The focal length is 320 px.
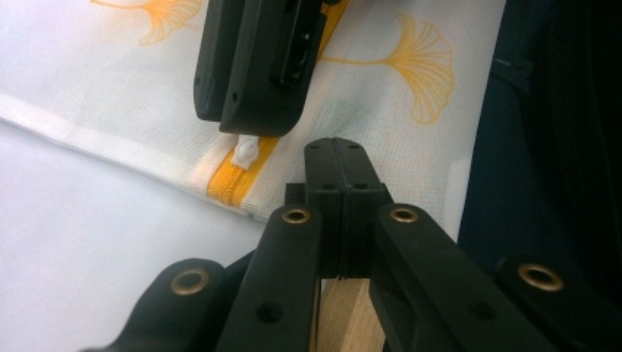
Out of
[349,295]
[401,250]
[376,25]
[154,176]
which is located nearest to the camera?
[401,250]

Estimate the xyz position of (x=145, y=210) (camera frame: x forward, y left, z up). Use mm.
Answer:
(110, 57, -12)

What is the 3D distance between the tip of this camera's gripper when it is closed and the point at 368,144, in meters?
0.02

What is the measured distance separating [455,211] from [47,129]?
15.6 centimetres

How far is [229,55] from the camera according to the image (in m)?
0.10

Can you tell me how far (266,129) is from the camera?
10.2 cm

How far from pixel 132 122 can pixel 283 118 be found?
59mm

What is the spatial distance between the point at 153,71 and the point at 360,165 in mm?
95

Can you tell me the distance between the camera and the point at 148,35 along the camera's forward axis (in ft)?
0.45

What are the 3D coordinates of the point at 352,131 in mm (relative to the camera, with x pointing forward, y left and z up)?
(116, -15, 16)

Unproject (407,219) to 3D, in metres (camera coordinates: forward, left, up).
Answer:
(0.071, -0.021, -0.010)

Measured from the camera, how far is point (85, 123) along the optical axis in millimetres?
119

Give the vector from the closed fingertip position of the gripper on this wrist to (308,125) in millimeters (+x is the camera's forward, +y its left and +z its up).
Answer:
(1, 11, 20)

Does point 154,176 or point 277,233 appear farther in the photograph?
point 154,176

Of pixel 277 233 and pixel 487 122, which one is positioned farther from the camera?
pixel 487 122

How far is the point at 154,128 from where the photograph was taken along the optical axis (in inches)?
4.50

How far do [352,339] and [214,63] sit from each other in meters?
0.09

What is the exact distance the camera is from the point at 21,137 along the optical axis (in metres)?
0.13

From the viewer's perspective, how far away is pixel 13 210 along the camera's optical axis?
4.42 inches

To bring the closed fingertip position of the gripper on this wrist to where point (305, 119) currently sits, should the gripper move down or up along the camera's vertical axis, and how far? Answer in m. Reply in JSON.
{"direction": "up", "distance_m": 0.022}

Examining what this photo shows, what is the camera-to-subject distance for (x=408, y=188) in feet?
0.34

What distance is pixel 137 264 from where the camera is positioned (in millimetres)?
102

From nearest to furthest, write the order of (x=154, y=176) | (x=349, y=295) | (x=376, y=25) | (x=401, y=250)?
(x=401, y=250) → (x=349, y=295) → (x=154, y=176) → (x=376, y=25)

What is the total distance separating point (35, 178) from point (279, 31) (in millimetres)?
106

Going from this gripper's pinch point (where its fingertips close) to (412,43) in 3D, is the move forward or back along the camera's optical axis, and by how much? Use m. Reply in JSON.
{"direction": "forward", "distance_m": 0.023}

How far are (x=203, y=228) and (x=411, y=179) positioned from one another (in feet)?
0.24
